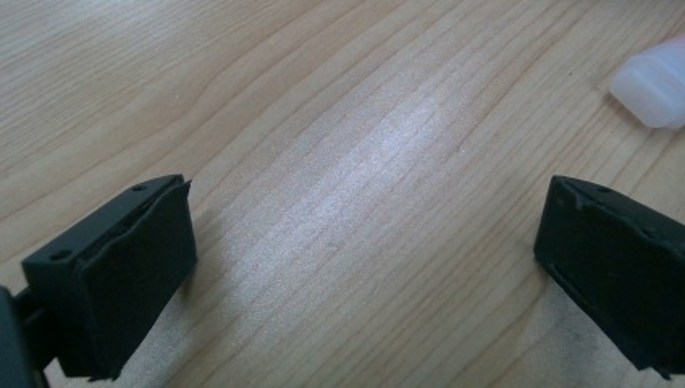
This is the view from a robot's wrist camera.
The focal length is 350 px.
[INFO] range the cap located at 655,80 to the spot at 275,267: 4.9 inches
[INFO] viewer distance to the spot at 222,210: 4.0 inches
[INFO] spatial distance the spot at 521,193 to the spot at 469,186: 0.6 inches
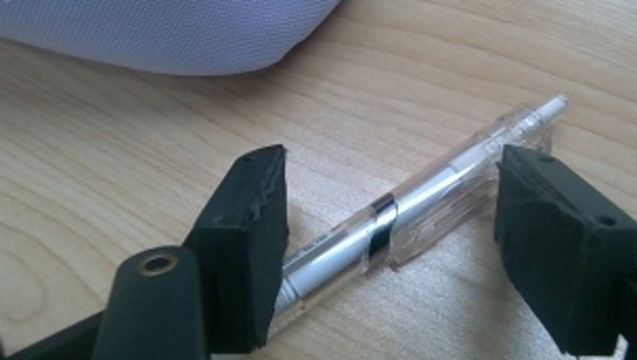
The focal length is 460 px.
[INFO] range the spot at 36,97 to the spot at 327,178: 3.5 inches
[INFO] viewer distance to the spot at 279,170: 3.4 inches
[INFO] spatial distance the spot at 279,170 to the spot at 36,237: 2.7 inches
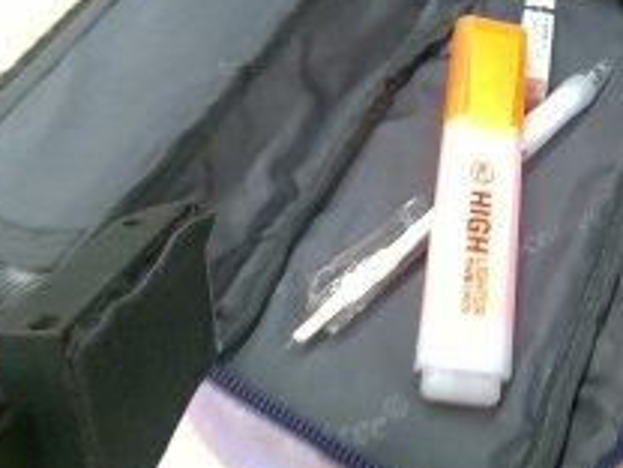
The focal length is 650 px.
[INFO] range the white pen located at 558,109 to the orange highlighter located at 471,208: 2.3 inches
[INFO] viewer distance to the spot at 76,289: 3.2 inches
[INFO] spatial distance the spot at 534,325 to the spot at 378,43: 4.7 inches
